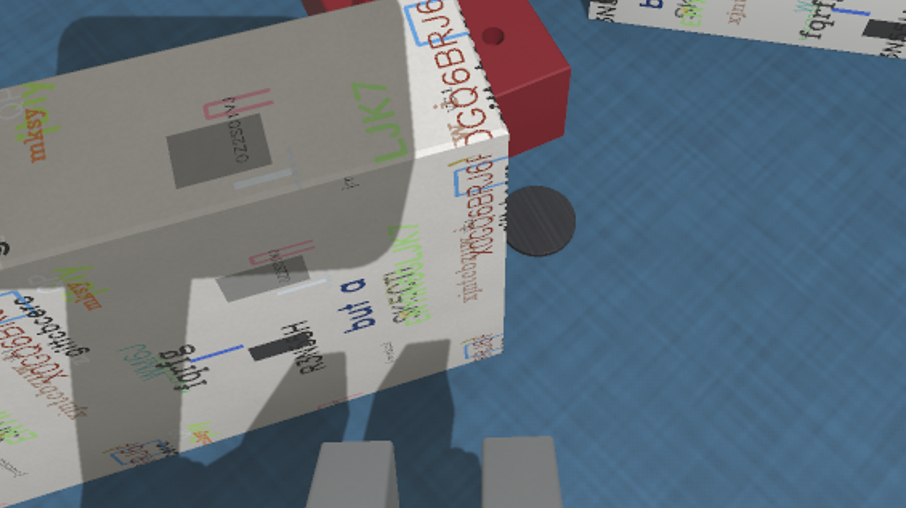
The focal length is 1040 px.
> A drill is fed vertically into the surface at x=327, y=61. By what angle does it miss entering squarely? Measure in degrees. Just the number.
0
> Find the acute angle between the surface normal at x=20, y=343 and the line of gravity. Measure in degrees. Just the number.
90
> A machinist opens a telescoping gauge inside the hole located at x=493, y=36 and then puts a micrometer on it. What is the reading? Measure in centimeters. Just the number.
0.6
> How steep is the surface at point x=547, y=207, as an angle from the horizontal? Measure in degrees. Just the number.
0
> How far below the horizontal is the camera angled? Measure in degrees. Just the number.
64
